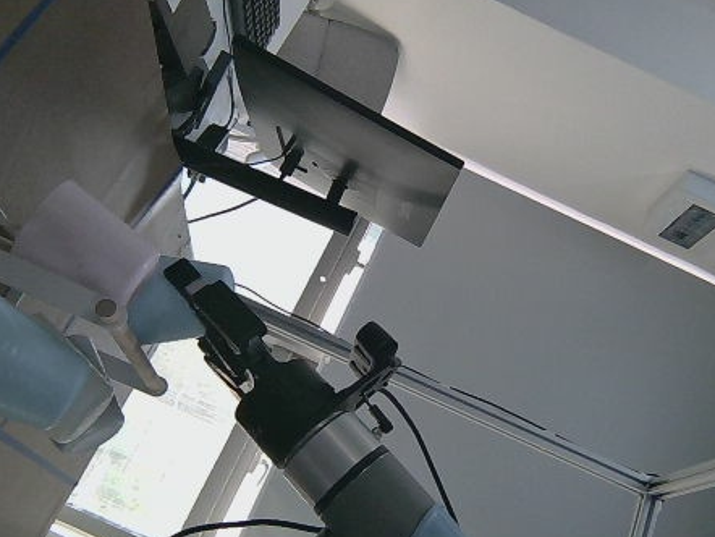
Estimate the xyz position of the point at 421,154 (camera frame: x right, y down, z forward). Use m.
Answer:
(0.079, -0.140, 0.934)

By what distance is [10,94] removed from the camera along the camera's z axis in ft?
2.028

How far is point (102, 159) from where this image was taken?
0.817 metres

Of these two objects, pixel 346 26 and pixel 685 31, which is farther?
pixel 346 26

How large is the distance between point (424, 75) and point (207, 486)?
5.158ft

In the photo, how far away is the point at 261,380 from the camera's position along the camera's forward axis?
566mm

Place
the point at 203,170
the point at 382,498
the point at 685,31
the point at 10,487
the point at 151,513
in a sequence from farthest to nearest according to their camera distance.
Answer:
the point at 151,513 > the point at 685,31 > the point at 203,170 > the point at 10,487 > the point at 382,498

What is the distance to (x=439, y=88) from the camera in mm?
2574

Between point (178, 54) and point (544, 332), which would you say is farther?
point (544, 332)

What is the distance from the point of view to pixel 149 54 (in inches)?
32.12

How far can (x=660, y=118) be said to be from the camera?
2261 mm

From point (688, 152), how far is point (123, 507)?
2186 millimetres

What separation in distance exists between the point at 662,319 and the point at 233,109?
1.912 m

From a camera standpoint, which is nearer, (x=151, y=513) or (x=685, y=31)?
(x=685, y=31)

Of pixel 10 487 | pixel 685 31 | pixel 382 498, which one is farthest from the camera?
pixel 685 31

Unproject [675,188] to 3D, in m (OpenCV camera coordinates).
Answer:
(1.049, -0.266, 2.442)

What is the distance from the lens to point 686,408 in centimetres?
261.3

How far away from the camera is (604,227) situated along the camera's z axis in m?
2.833

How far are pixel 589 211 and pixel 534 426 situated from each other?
5.427 ft

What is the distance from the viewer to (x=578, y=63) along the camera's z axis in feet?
7.284

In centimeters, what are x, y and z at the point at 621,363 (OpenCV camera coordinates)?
(95.5, 34.1, 264.6)

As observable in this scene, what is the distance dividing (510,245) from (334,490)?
91.24 inches

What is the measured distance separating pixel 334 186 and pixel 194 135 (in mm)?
278
